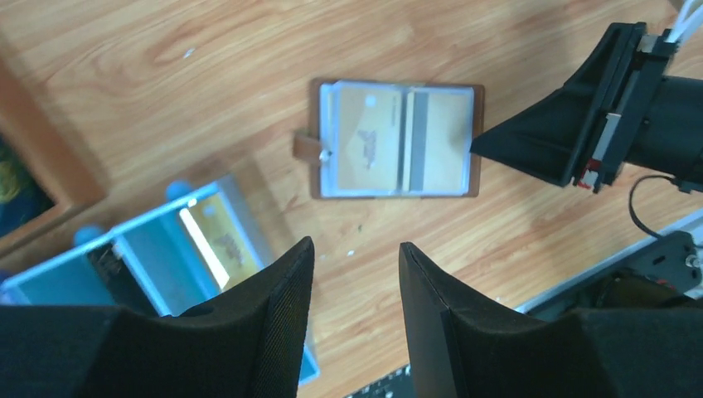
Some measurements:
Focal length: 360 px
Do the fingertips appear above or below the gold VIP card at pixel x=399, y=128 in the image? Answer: below
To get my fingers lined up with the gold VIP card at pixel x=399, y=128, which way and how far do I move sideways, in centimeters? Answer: right by 3.3
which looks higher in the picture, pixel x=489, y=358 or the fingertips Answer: the fingertips
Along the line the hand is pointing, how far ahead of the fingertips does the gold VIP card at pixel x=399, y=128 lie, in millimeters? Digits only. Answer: 167
